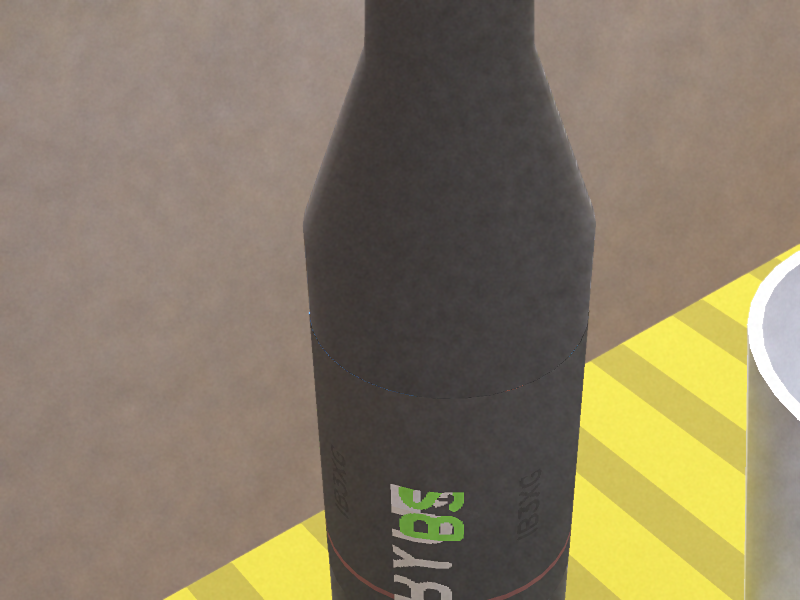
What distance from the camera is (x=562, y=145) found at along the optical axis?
0.265 metres

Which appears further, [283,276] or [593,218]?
[283,276]

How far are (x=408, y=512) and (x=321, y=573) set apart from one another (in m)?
0.100

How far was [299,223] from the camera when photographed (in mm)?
709

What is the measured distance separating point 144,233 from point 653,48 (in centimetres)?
34.0

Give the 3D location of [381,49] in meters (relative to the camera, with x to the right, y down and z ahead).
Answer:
(-0.003, -0.045, 0.249)

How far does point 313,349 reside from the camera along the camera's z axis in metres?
0.296

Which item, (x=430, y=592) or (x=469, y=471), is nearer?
(x=469, y=471)

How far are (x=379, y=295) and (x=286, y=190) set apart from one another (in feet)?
1.429

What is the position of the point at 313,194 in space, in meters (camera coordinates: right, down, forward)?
(-0.017, -0.021, 0.278)

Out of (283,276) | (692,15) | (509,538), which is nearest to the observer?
(509,538)

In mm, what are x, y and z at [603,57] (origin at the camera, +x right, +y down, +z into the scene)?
(117, -139, 793)

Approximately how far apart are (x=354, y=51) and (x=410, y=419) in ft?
1.382

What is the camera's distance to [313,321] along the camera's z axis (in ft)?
0.949

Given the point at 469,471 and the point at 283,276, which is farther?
the point at 283,276

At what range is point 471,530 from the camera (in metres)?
0.298

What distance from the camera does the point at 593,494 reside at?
16.14 inches

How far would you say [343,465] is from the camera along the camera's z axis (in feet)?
0.990

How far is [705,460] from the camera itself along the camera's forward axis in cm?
42.0

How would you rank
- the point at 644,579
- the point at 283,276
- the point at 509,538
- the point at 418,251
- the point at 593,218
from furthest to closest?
the point at 283,276 > the point at 644,579 > the point at 509,538 > the point at 593,218 > the point at 418,251

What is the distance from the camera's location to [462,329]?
0.263 m

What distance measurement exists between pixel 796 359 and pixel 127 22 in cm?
35.6

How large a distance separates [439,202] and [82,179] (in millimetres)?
390
